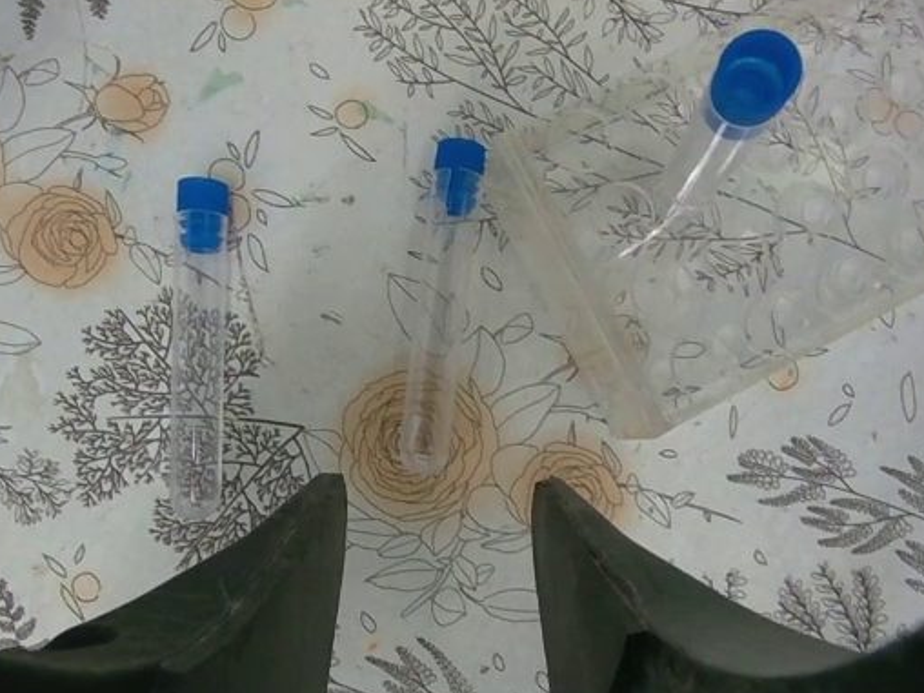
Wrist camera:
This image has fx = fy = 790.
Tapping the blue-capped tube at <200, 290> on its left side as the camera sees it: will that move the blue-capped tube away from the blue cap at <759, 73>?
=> no
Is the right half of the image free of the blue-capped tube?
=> yes
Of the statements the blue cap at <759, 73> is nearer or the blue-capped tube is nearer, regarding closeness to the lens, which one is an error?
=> the blue-capped tube is nearer
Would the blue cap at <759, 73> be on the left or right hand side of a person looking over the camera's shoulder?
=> right
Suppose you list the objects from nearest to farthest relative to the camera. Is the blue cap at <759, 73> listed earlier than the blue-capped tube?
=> yes
